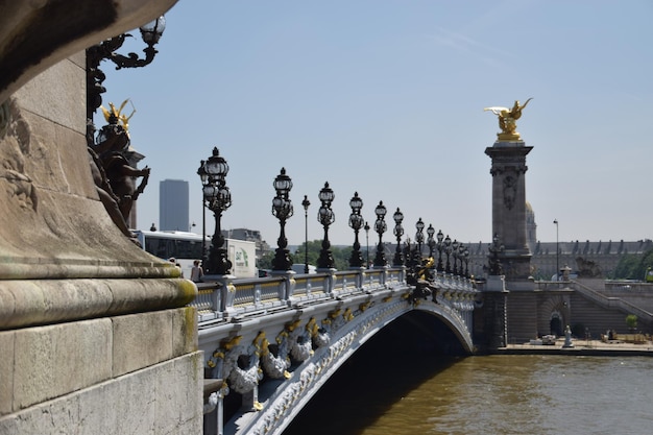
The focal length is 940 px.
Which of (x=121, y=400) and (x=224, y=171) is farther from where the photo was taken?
(x=224, y=171)

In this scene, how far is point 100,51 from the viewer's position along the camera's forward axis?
10.1m

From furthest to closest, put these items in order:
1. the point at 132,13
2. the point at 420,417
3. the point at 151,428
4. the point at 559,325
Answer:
the point at 559,325
the point at 420,417
the point at 151,428
the point at 132,13

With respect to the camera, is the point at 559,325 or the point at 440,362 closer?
the point at 440,362

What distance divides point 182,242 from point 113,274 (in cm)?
3639

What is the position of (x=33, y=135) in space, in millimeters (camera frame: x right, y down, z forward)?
(-1663, -468, 5344)

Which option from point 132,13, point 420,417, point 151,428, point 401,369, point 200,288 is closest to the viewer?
point 132,13

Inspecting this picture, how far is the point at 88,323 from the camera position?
482 cm

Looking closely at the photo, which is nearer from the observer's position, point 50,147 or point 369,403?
point 50,147

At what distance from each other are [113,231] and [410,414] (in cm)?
3558

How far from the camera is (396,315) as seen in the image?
129ft

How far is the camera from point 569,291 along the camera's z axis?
78.6 m

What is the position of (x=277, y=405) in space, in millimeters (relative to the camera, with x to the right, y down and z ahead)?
(-1065, 4123, 20641)

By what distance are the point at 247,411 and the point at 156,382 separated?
552 inches

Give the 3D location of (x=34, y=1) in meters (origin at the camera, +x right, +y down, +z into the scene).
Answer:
(-1.35, -1.00, 4.35)

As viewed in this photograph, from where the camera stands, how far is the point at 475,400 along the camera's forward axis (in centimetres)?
4569

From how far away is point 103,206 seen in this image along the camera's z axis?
6500 mm

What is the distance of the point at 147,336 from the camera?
5.58m

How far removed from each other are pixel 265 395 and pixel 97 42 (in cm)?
1665

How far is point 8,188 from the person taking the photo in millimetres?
4879

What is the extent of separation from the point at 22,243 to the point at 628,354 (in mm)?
65109

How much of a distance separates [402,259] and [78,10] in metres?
41.2

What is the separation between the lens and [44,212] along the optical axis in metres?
5.19
